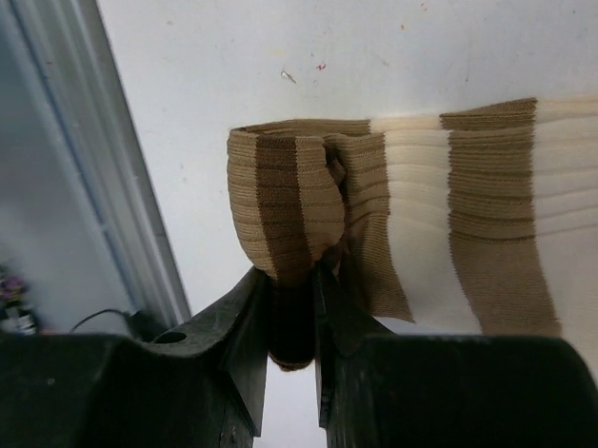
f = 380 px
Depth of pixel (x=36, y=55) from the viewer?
It's about 226 mm away.
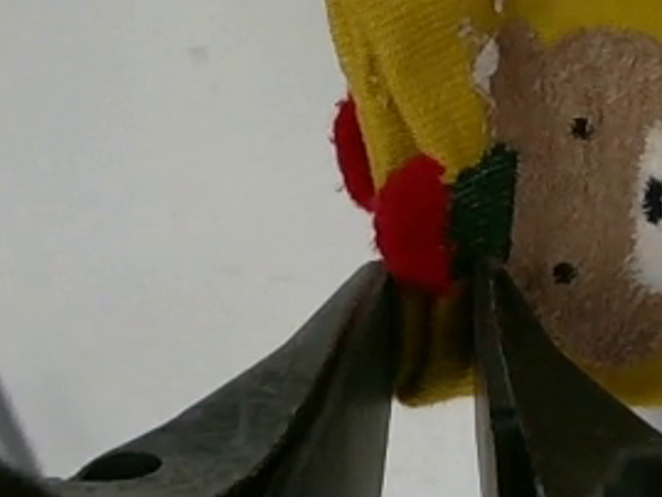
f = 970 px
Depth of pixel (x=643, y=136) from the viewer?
It's about 130 mm away.
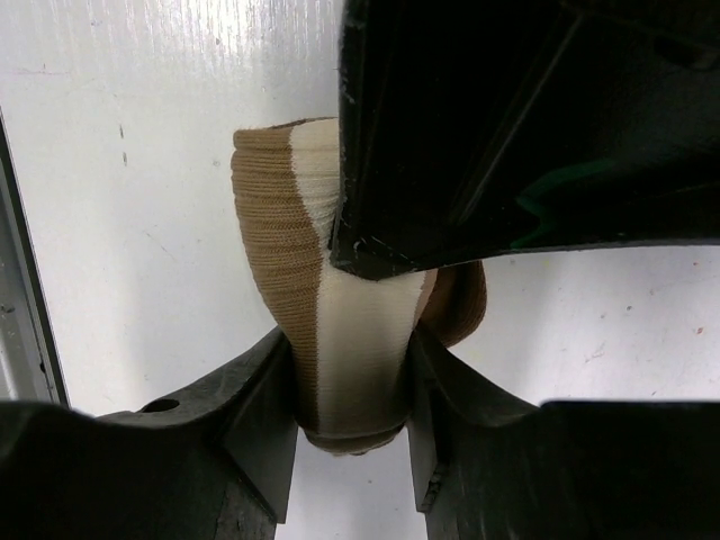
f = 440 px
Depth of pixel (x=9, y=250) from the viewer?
It's about 140 mm away.
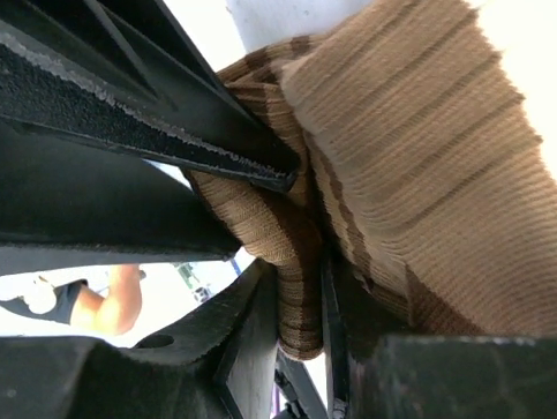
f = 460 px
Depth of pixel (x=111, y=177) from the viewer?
It's about 125 mm away.
